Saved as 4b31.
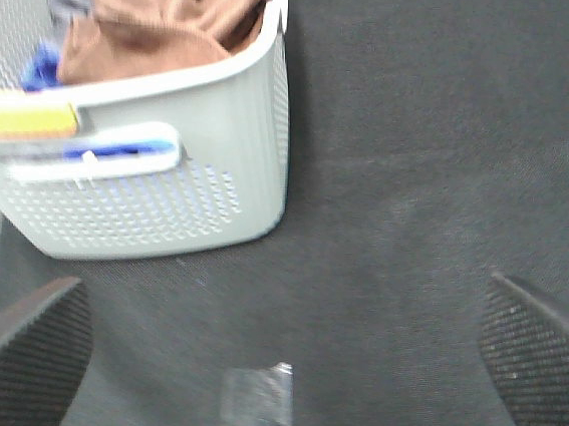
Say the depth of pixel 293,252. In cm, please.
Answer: Around 42.3 cm.
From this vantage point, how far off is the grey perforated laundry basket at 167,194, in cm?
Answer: Its depth is about 35.8 cm.
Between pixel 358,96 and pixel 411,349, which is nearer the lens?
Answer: Closer: pixel 411,349
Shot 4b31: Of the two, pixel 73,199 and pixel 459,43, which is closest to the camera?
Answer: Pixel 73,199, by the look of it.
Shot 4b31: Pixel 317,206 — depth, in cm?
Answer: I'd say 44.8 cm.
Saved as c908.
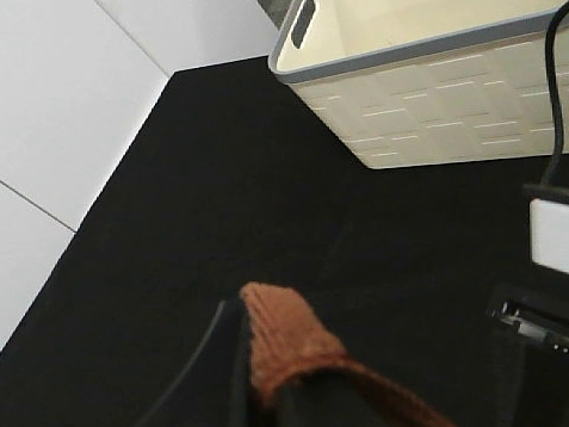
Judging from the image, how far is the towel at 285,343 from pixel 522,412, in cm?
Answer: Approximately 50.2 cm.
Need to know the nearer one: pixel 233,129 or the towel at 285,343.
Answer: Pretty sure it's the towel at 285,343.
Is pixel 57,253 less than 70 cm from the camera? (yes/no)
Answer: no
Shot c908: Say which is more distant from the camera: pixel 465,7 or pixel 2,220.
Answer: Pixel 2,220 sits farther back.
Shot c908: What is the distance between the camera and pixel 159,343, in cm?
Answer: Roughly 83.6 cm.
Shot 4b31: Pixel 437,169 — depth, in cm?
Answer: Somewhere near 46.1 cm.
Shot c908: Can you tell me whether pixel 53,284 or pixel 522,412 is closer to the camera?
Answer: Looks like pixel 522,412.
